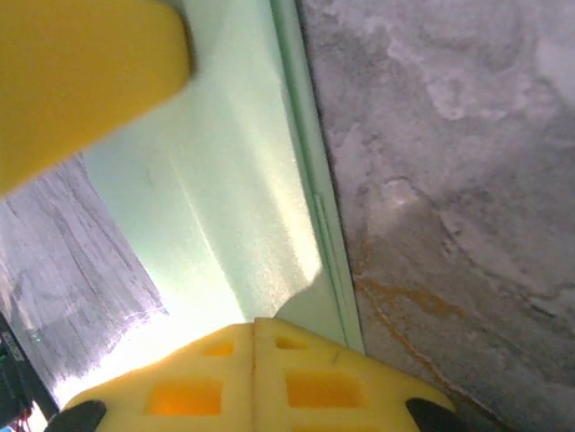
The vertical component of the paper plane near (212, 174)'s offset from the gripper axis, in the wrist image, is 0.031 m up.
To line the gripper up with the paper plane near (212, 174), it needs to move 0.008 m to the left.
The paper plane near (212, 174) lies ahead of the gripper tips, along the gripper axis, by 0.012 m.
